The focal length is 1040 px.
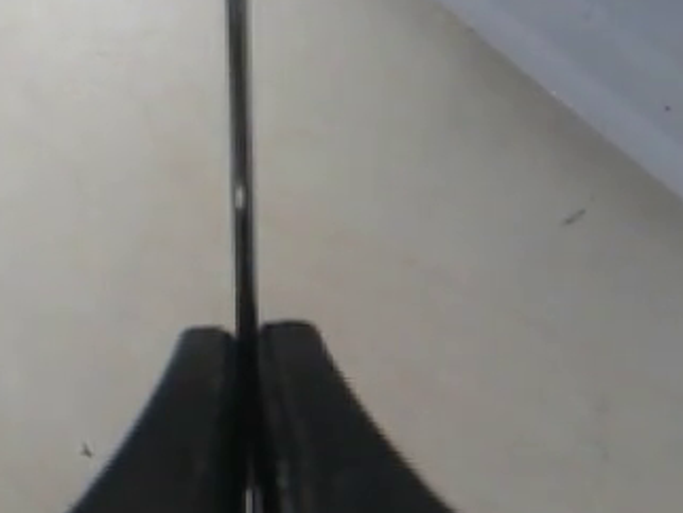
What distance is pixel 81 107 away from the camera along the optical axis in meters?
0.272

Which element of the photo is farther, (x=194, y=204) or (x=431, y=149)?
(x=194, y=204)

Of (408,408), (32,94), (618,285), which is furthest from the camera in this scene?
(32,94)

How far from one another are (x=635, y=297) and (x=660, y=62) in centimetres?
4.6

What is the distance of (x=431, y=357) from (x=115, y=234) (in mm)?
91

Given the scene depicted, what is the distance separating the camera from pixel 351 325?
24.3cm

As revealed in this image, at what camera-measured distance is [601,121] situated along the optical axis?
208mm

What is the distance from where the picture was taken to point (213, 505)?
0.083 meters

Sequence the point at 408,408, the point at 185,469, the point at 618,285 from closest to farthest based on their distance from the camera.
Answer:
1. the point at 185,469
2. the point at 618,285
3. the point at 408,408

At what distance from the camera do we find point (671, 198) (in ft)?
0.683

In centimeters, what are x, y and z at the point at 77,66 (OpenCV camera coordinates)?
(-7.0, -5.0, 27.1)

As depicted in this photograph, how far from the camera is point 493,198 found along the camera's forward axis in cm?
22.4

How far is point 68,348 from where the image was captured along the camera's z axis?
11.13 inches

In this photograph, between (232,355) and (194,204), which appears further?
(194,204)

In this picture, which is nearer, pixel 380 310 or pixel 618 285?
pixel 618 285

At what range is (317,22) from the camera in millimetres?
238

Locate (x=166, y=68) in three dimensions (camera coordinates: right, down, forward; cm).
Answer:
(-4.4, -4.7, 25.8)

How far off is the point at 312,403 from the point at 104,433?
0.194 meters

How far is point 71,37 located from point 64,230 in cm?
5.2

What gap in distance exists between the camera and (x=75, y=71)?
0.891 feet

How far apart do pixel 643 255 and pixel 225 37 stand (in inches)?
4.23

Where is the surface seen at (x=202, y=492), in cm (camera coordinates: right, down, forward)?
(-1.1, 1.8, 8.4)

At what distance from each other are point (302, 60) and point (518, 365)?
0.082m
